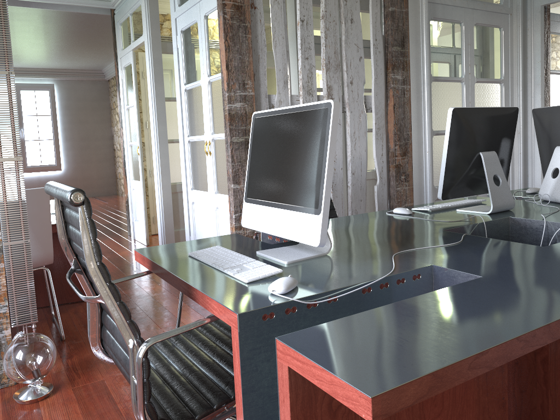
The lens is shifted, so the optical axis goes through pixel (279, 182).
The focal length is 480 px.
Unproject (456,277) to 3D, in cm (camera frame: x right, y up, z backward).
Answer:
(48, -26, -132)

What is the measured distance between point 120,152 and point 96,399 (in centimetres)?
977

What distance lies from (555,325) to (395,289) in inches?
17.1

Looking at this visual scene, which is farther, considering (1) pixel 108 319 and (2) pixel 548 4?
(2) pixel 548 4

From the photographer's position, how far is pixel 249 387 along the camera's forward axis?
109 centimetres

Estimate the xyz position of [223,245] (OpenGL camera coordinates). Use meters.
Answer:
(-0.21, -0.23, -1.80)

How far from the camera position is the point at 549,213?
2.10m

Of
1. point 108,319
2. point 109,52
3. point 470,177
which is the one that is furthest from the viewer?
point 109,52

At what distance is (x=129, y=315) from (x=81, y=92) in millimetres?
11446

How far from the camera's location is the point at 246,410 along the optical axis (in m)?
1.09

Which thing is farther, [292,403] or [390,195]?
[390,195]

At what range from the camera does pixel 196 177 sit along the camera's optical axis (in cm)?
405

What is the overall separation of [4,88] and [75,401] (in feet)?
4.78

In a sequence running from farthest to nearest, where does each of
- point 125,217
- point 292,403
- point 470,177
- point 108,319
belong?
point 125,217, point 470,177, point 108,319, point 292,403

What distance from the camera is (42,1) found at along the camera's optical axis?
211 inches

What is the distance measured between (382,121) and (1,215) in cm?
241

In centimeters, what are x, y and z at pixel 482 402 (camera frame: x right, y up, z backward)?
(50, -55, -121)

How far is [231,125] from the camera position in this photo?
9.09 ft

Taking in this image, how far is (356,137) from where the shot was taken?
3.31 meters

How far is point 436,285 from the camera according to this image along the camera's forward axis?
4.54 ft

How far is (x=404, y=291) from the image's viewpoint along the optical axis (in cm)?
133

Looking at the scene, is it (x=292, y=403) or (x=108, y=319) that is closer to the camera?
(x=292, y=403)

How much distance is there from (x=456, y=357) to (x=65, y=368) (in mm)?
2289
